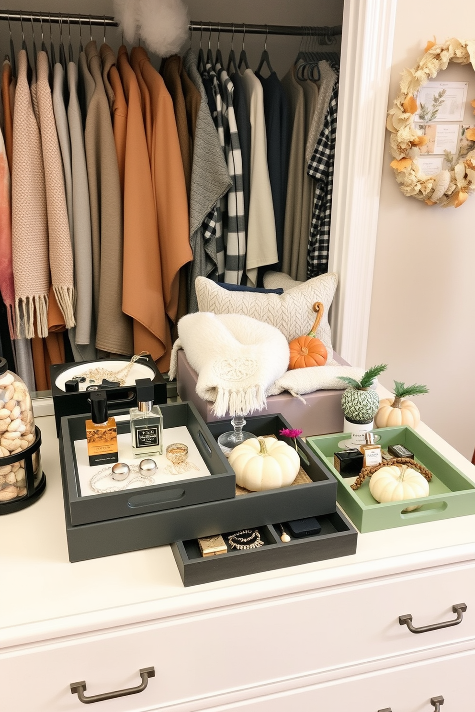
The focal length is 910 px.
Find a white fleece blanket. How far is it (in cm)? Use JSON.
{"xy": [246, 363], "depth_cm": 179.1}
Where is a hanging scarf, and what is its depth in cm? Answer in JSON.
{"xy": [28, 214], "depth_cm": 213.8}
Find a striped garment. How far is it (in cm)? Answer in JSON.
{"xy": [236, 176], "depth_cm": 229.0}
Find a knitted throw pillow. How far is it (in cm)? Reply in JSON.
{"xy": [276, 305], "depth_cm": 202.5}
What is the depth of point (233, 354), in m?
1.807
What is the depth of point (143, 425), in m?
1.664
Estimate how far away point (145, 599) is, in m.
1.470
